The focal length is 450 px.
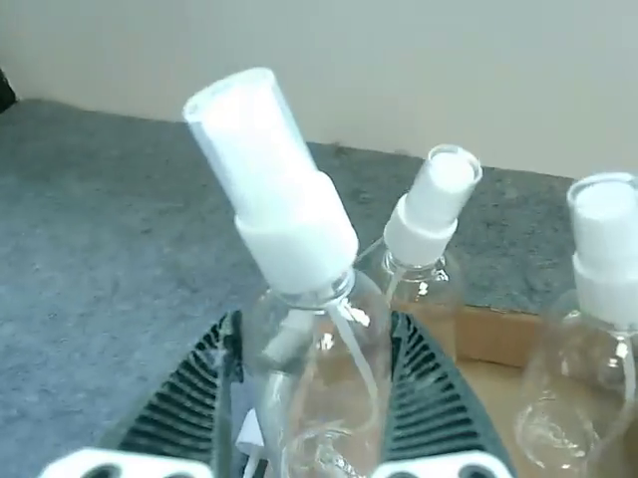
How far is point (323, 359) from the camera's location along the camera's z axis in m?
0.11

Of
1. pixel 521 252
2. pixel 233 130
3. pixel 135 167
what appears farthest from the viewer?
pixel 135 167

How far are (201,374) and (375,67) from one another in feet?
1.03

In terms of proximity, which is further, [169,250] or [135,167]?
[135,167]

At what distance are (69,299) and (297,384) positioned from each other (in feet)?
0.87

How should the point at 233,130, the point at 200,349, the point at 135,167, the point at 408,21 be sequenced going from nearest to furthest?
1. the point at 233,130
2. the point at 200,349
3. the point at 408,21
4. the point at 135,167

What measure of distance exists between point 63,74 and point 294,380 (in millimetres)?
552

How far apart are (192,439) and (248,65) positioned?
37.9 centimetres

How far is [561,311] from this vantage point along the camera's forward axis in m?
0.15

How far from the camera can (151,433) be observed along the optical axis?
0.265ft

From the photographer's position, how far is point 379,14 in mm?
327

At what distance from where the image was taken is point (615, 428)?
183 millimetres

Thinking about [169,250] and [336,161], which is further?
[336,161]

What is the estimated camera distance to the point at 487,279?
28.5cm

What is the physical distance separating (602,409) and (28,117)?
63.0 centimetres

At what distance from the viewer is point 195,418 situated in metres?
0.09

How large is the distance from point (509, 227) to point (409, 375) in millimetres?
246

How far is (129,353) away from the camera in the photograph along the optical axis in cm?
27.5

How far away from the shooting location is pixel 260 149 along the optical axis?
0.273ft

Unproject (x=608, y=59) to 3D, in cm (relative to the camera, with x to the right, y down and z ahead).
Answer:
(17.6, -11.4, 28.5)

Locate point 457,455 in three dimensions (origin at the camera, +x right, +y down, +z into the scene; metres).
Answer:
(0.021, 0.036, 0.076)

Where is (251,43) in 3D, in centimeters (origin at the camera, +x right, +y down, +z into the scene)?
(-6.8, -16.9, 38.8)

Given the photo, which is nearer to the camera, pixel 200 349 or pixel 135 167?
pixel 200 349
